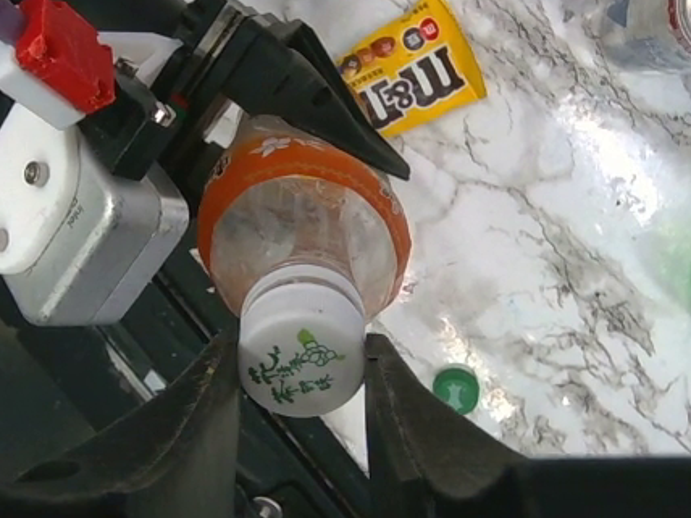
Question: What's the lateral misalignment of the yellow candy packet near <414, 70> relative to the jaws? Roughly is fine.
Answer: right: 5 centimeters

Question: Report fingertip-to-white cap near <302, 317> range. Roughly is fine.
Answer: 2 centimeters

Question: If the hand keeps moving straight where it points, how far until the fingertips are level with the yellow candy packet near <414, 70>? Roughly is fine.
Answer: 23 centimeters

